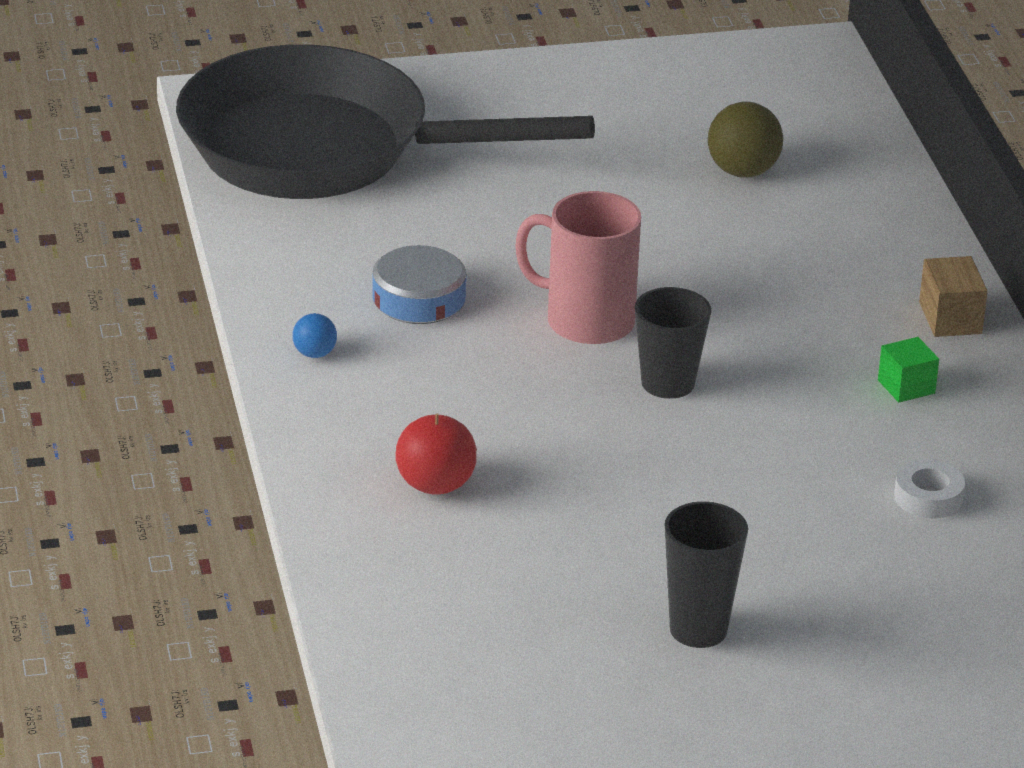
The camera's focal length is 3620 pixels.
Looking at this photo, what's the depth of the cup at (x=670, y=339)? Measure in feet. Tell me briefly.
It's roughly 10.3 ft from the lens.
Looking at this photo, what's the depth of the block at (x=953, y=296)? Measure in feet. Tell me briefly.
It's roughly 10.7 ft from the lens.
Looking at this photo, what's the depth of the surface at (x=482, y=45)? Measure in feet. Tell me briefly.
It's roughly 18.0 ft from the lens.
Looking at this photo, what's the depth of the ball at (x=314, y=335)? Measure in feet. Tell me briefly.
It's roughly 10.5 ft from the lens.
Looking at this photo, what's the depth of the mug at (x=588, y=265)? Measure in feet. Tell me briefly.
It's roughly 10.5 ft from the lens.
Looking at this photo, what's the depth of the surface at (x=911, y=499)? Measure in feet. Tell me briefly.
It's roughly 10.0 ft from the lens.
